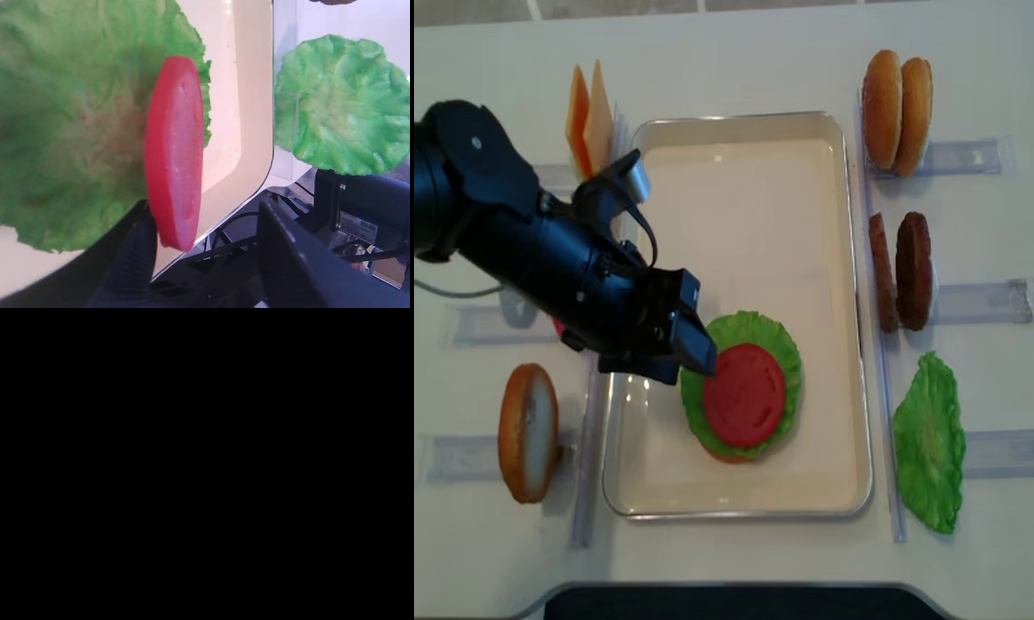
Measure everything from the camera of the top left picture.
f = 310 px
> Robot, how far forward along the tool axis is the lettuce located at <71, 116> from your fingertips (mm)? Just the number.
19
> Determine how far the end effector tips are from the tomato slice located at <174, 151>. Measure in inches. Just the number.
1.2
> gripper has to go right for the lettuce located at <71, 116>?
No
